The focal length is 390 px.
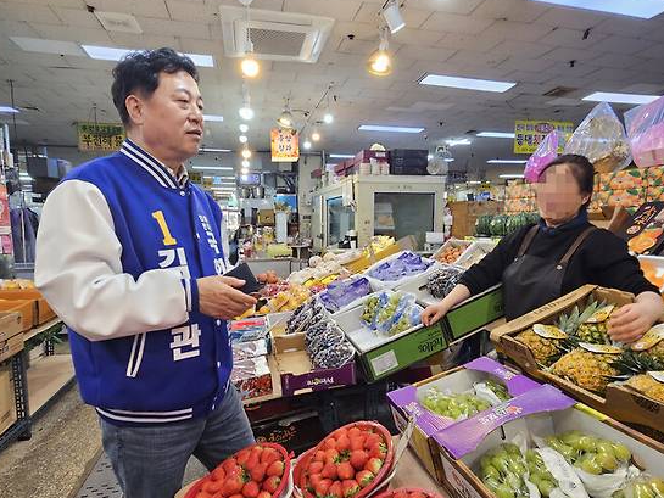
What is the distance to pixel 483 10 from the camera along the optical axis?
4.81m

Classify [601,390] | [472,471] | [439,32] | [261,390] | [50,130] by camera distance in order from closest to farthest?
[472,471]
[601,390]
[261,390]
[439,32]
[50,130]

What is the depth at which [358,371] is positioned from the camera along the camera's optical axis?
218 cm

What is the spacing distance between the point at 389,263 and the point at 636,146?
6.17 feet

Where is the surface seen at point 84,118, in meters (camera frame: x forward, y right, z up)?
(9.60, -5.99, 3.14)

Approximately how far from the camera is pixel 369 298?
8.80ft

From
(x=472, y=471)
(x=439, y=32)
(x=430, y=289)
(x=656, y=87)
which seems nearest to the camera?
(x=472, y=471)

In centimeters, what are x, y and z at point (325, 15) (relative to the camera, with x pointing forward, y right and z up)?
(485, -7, 282)

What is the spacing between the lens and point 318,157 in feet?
46.3

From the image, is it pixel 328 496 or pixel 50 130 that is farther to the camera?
pixel 50 130

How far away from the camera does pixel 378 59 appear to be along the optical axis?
14.3 feet

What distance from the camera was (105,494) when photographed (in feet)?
7.94

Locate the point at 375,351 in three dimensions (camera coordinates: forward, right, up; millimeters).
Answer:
(2066, 233, -546)

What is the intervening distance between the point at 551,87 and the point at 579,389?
8.12 meters

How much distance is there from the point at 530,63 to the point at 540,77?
2.50 ft

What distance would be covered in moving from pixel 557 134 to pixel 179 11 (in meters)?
4.42

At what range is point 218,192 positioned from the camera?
22.8m

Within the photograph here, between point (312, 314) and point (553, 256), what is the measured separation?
4.85 feet

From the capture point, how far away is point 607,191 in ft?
9.57

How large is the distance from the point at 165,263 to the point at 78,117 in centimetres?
1052

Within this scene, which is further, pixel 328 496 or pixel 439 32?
pixel 439 32

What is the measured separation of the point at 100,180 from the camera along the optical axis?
111cm

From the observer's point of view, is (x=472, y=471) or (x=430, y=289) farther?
(x=430, y=289)
